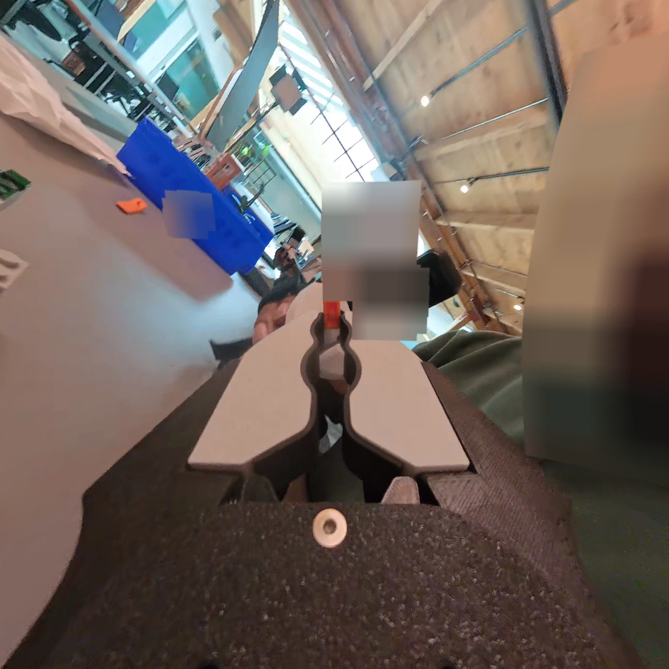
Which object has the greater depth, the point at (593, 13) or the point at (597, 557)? The farther one is the point at (593, 13).
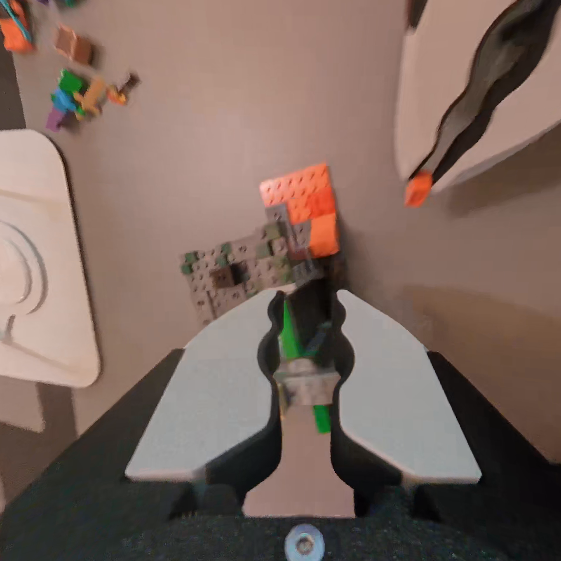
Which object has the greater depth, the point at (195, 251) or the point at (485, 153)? The farther one is the point at (195, 251).
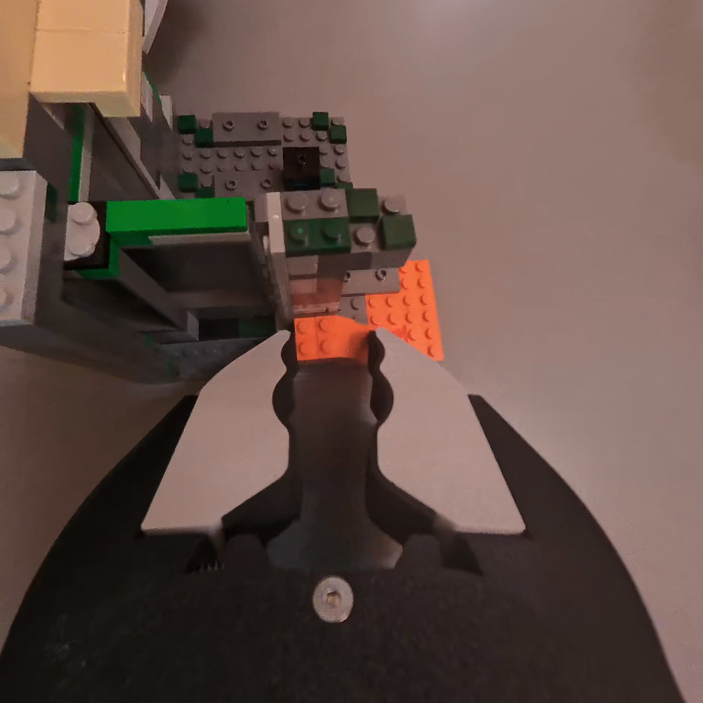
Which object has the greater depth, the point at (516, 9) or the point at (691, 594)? The farther one is the point at (516, 9).
